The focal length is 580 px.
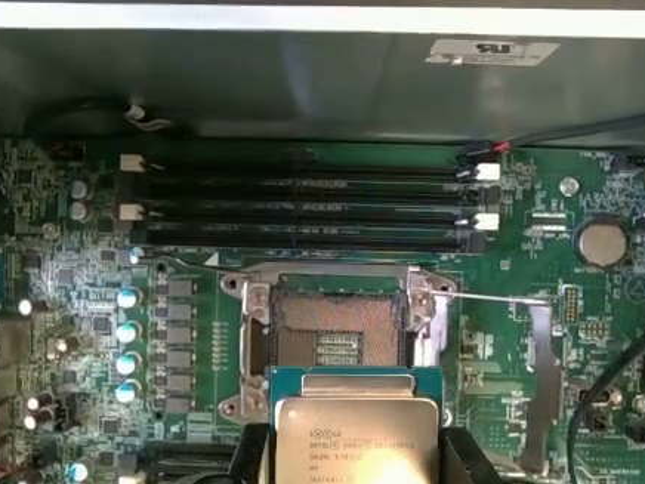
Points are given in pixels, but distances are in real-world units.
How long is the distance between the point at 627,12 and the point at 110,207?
21.9 cm

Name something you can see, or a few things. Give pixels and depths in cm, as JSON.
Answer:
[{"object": "cpu", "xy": [352, 465], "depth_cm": 13.5}, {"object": "socket", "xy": [330, 329], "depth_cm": 25.4}]

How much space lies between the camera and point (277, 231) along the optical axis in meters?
0.261

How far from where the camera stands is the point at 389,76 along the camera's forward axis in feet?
0.581

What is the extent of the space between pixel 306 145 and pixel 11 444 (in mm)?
193

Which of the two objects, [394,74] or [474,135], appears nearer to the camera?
[394,74]

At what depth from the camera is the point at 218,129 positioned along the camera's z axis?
252 millimetres

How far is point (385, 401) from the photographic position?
0.138m

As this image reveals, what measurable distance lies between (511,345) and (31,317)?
0.718ft

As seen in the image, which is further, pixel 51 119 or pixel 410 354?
pixel 410 354

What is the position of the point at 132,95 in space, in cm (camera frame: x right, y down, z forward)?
(-6.9, -5.3, 21.2)

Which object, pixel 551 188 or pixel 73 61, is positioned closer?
pixel 73 61

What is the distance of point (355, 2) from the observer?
0.110m

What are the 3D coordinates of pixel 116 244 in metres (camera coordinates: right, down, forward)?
(-0.094, 0.001, 0.263)

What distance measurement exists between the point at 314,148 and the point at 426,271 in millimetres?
74

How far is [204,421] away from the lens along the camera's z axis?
260 millimetres

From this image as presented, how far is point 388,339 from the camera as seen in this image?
25.4cm

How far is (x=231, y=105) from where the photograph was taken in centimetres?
21.5
